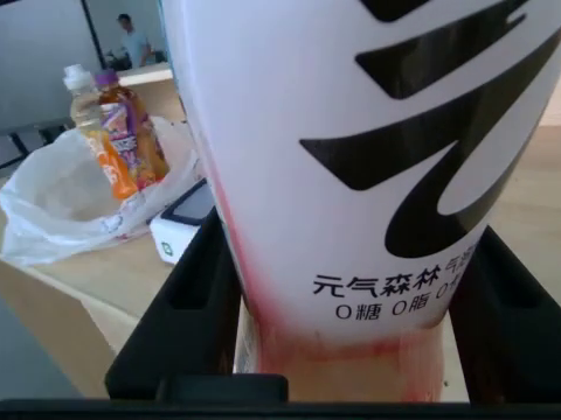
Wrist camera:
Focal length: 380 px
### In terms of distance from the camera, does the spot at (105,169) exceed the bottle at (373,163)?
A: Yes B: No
A

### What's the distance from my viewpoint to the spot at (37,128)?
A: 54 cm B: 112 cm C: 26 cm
B

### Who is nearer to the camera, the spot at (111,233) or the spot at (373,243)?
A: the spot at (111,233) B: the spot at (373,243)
B

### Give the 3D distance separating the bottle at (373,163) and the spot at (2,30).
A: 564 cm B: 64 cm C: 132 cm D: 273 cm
C

